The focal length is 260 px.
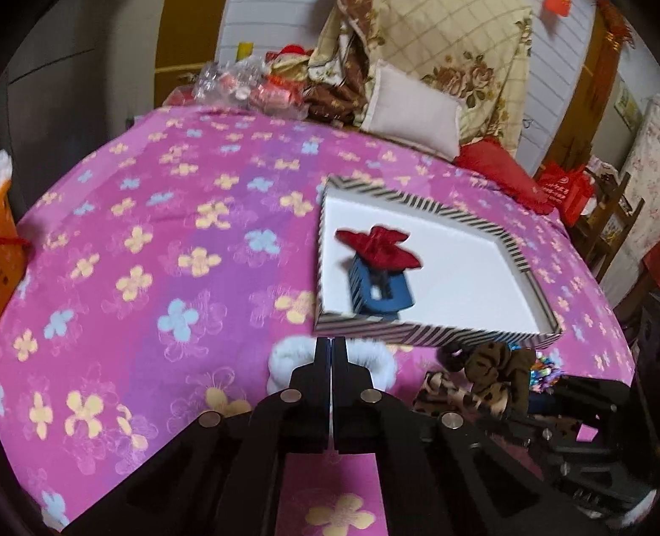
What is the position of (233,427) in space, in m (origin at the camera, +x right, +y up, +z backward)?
(-0.030, -0.049, -0.066)

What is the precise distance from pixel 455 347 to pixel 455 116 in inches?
42.52

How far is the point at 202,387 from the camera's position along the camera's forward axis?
16.0 cm

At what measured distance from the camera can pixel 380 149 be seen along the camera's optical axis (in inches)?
23.90

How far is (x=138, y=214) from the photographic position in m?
0.265

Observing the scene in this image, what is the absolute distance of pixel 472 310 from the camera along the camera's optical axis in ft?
0.915

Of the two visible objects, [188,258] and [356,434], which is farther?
[188,258]

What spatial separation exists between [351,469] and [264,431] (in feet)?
0.426

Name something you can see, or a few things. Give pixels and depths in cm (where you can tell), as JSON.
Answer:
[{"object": "pale blue fluffy scrunchie", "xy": [374, 359]}, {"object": "striped-rimmed white tray", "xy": [416, 333], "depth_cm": 20.6}, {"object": "red fabric bow", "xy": [378, 247], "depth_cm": 24.2}]

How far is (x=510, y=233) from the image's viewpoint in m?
0.484

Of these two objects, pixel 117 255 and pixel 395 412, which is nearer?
pixel 395 412

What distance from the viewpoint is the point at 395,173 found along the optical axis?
511 millimetres

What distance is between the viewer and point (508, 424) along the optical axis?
4.04 inches

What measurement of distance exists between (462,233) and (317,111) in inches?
26.40

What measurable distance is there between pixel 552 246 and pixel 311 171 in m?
0.678

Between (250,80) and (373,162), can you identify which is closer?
(373,162)

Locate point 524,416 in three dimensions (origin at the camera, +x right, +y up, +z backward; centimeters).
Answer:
(11.4, -8.5, -10.1)

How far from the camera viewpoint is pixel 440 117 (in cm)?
84.7
